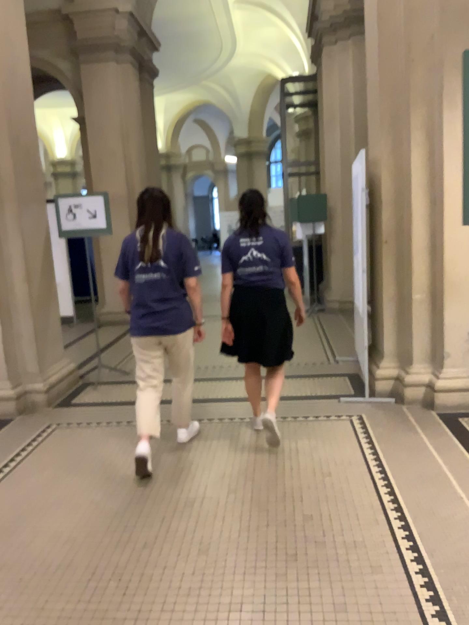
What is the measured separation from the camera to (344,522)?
2523 millimetres

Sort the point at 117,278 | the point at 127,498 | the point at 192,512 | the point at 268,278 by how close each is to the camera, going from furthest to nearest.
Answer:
the point at 268,278, the point at 117,278, the point at 127,498, the point at 192,512

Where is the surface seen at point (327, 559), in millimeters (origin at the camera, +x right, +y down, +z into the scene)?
(405, 1096, 2270)

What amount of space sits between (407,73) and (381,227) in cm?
113

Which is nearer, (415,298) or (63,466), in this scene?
(63,466)

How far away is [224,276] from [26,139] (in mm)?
2258

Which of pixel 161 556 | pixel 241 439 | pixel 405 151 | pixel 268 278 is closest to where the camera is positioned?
pixel 161 556

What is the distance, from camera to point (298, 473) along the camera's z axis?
305 cm

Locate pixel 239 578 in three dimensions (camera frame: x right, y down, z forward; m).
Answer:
(0.02, 1.14, 2.19)

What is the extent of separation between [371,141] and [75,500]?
11.0ft

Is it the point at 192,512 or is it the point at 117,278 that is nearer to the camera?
the point at 192,512

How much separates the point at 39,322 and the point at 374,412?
2957 mm

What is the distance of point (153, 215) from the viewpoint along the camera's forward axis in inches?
123

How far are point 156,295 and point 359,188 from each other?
185 cm

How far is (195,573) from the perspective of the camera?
2.24m

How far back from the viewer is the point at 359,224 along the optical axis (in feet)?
13.6

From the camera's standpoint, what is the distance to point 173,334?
3186 millimetres

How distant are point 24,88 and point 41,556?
3.71m

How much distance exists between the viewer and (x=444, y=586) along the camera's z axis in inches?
81.6

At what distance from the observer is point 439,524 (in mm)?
2465

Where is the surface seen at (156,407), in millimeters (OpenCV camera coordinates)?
(-468, 620, 3191)

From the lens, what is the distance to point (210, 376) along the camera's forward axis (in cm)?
498

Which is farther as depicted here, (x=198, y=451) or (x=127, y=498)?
(x=198, y=451)
